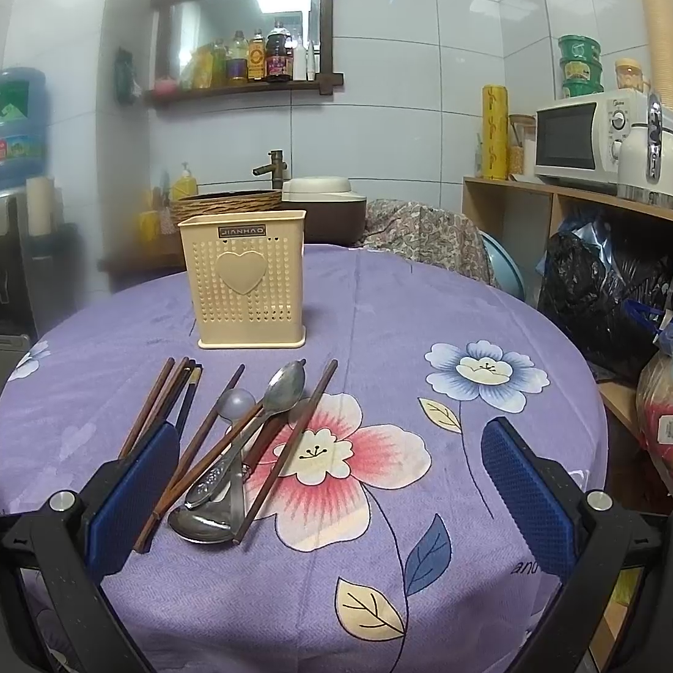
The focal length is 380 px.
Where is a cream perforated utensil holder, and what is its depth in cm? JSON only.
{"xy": [241, 257], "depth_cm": 40.2}
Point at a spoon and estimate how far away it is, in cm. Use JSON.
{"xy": [285, 387], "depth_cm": 31.0}
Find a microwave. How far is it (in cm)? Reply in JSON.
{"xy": [581, 133], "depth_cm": 75.3}
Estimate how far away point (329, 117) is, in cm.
130.5
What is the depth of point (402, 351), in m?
0.43
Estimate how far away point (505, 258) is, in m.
1.17
